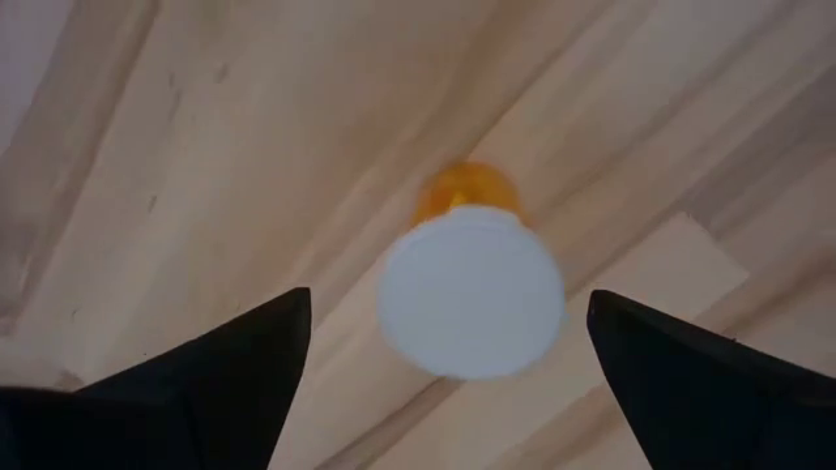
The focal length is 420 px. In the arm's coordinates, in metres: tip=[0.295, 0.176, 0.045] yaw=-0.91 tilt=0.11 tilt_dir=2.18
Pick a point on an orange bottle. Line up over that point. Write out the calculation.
Orange bottle: at (472, 282)
Spot straight below the gripper: (459, 313)
Offset right in the picture ≈ 0.002 m
Offset up in the picture ≈ 0.012 m
Picture right, in the arm's axes = (cos(yaw), sin(yaw)) = (cos(-0.91), sin(-0.91)) = (0.614, -0.790)
Picture up, in the arm's axes = (-sin(yaw), cos(yaw)) = (0.790, 0.614)
Move = offset right * picture right + offset up * picture up = 0.002 * (0.614, -0.790) + 0.012 * (0.790, 0.614) = (0.011, 0.006) m
Target = tip + move = (0.295, 0.176) + (0.011, 0.006) = (0.306, 0.182) m
Length of the move = sqrt(0.011^2 + 0.006^2) = 0.013 m
Lined up before moving (within 0.02 m)? 0.013 < 0.02, so yes
